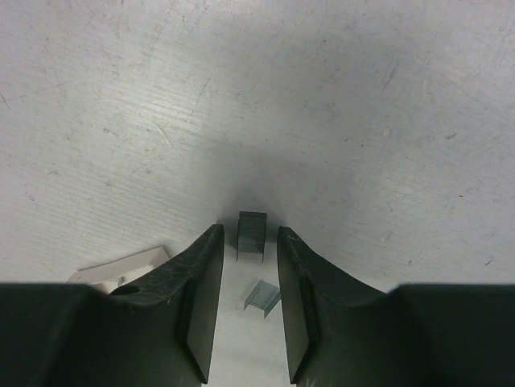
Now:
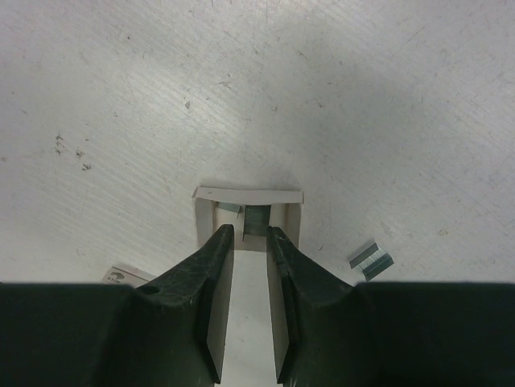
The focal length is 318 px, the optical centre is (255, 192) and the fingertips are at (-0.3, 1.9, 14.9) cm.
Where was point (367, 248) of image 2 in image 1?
[254, 287]
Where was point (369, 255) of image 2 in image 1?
[256, 293]
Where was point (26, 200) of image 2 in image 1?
out of view
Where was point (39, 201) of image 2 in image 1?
out of view
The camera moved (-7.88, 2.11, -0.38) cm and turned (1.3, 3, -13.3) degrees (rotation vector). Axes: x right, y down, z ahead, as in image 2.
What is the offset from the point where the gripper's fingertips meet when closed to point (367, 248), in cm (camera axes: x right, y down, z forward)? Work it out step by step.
In image 1: (254, 287)
Lens distortion: small
Without the rotation = (254, 287) rotated by (-1.3, -3, 13.3) degrees = (214, 290)
Disparity in x = 214 − 367 = -153 px
Pixels from centre = 214 − 255 = -41 px
Depth = (focal length × move right − pixels from centre × move ahead) / disparity = (318 × (-7.88) − (-41) × (-0.38)) / (-153) = (-2505.84 − 15.58) / (-153) = -2521.42 / (-153) = 16.5 cm
Right of the camera = (x − centre x) × depth / focal length = (367 − 255) × 16.5 / 318 = 5.8 cm
Down from the camera = (y − centre y) × depth / focal length = (248 − 192) × 16.5 / 318 = 2.9 cm
Offset = (right, down, depth) − fingertips = (5.8, 2.9, 16.5) − (-0.3, 1.9, 14.9) = (6.1, 1.0, 1.6) cm
Would closing now pinch that exact spot? no
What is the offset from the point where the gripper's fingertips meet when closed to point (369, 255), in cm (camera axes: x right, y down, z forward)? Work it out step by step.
In image 1: (256, 293)
Lens distortion: small
Without the rotation = (256, 293) rotated by (-1.3, -3, 13.3) degrees = (215, 297)
Disparity in x = 215 − 369 = -154 px
Pixels from centre = 215 − 255 = -40 px
Depth = (focal length × move right − pixels from centre × move ahead) / disparity = (318 × (-7.88) − (-40) × (-0.38)) / (-154) = (-2505.84 − 15.2) / (-154) = -2521.04 / (-154) = 16.4 cm
Right of the camera = (x − centre x) × depth / focal length = (369 − 255) × 16.4 / 318 = 5.9 cm
Down from the camera = (y − centre y) × depth / focal length = (255 − 192) × 16.4 / 318 = 3.2 cm
Offset = (right, down, depth) − fingertips = (5.9, 3.2, 16.4) − (-0.3, 1.9, 14.9) = (6.2, 1.3, 1.5) cm
Would closing now pinch that exact spot? no
